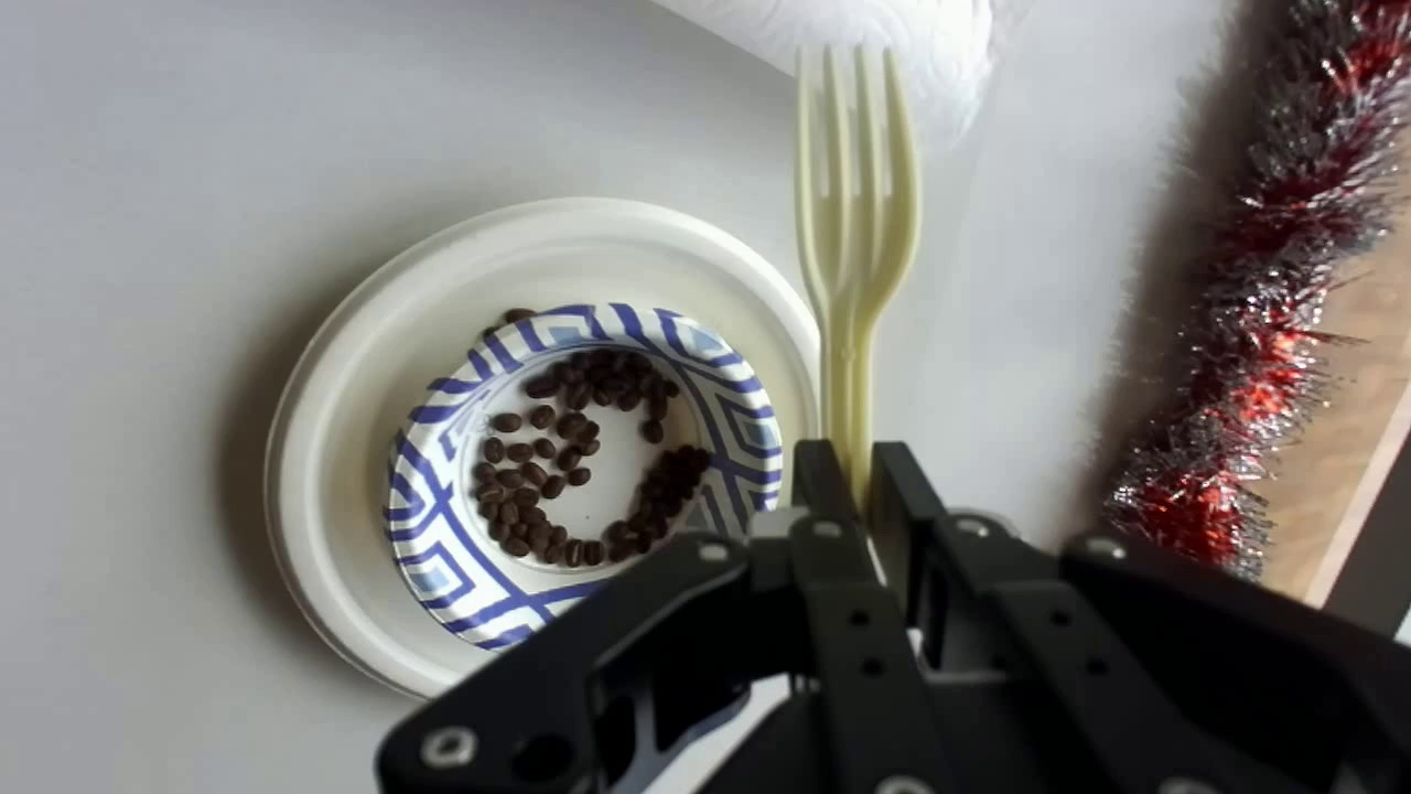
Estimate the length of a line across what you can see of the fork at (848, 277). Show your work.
Physical size ≈ 2.1 cm
Edges: (804, 277), (903, 277)
Apparent size = 903 - 804 = 99 px
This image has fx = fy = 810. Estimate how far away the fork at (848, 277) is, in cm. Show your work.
Depth = focal length * physical size / apparent size = 810 * 2.1 / 99 = 17.2 cm
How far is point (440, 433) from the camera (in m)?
0.278
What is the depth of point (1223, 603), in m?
0.107
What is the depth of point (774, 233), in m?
0.325
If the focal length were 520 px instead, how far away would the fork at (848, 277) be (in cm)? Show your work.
Depth = focal length * physical size / apparent size = 520 * 2.1 / 99 = 11.0 cm
